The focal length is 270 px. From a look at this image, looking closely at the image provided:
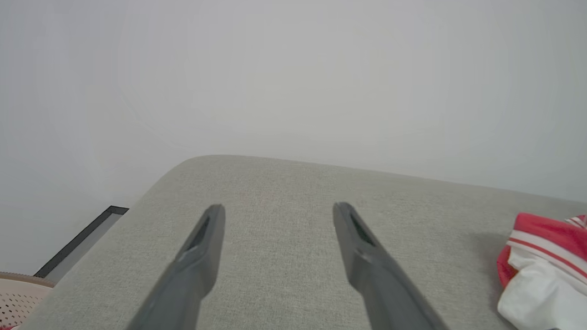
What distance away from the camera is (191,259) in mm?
78

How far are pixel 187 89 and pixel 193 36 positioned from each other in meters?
0.12

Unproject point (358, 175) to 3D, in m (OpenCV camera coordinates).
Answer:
(0.112, 0.019, 0.484)

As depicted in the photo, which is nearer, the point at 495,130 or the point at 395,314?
the point at 395,314

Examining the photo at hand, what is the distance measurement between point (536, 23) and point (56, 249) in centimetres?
121.9

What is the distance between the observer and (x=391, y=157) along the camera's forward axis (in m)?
0.65

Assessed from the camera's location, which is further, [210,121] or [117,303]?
[210,121]

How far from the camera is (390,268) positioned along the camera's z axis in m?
0.07

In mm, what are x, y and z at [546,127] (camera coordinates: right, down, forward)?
(553, -82, 600)

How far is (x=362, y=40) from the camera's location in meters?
0.54

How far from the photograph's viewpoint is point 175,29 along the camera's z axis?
569mm

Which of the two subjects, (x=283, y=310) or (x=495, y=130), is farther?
(x=495, y=130)

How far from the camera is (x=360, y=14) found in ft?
1.72

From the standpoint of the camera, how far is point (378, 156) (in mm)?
653

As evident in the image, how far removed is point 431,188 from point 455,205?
0.05 metres

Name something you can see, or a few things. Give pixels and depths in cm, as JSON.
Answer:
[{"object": "garment", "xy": [576, 267], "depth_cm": 24.9}]

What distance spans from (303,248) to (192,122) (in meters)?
0.48

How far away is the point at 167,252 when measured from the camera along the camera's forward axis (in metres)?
0.30
